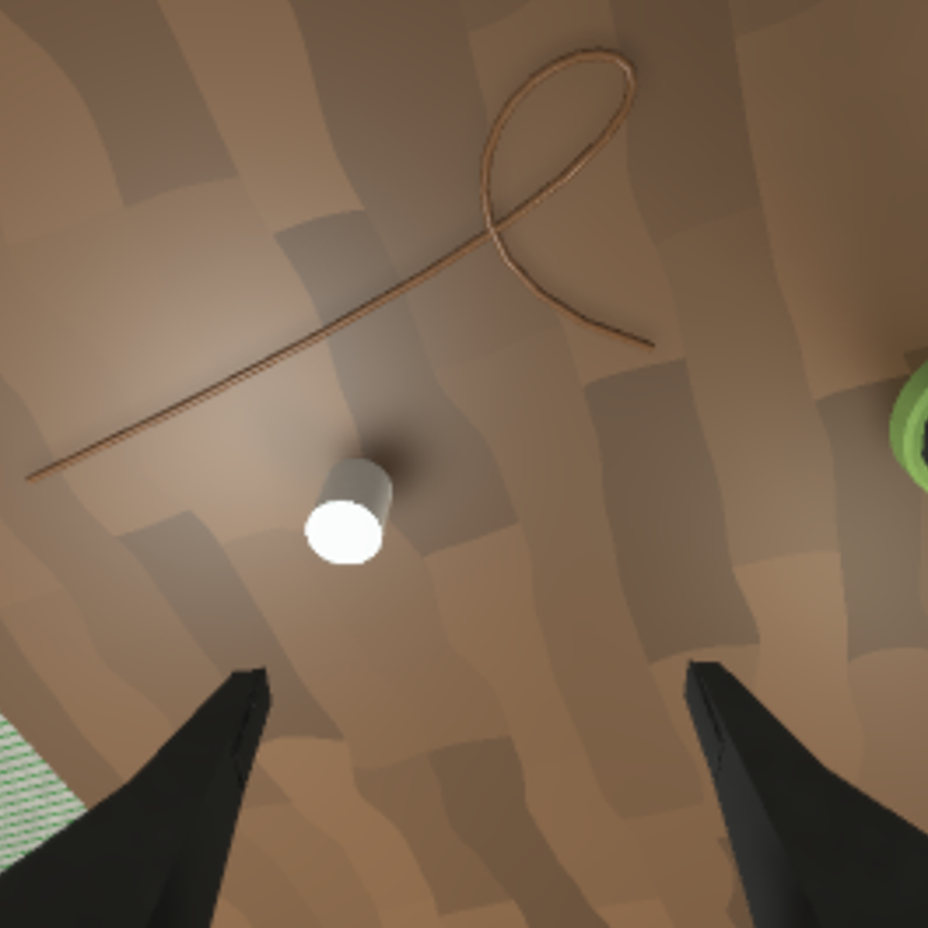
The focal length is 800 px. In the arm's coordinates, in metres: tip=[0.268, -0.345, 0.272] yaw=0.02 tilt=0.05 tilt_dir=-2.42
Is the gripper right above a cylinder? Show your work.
Cylinder: at (351, 513)
Going straight down, the gripper lands at: (493, 274)
Gap right in the image ≈ -0.072 m
Gap up in the image ≈ -0.108 m
Image right, in the arm's axes = (cos(yaw), sin(yaw)) = (cos(0.02), sin(0.02)) = (1.000, 0.020)
Image up, in the arm's axes = (-sin(yaw), cos(yaw)) = (-0.020, 1.000)
Move = gap right × image right + gap up × image up = -0.072 × (1.000, 0.020) + (-0.108) × (-0.020, 1.000) = (-0.070, -0.109) m
Target = tip + move = (0.268, -0.345) + (-0.070, -0.109) = (0.198, -0.454) m
Length of the move = √((-0.070)² + (-0.109)²) = 0.130 m
Lined up (within 0.02 m)? 0.130 ≥ 0.02, so no
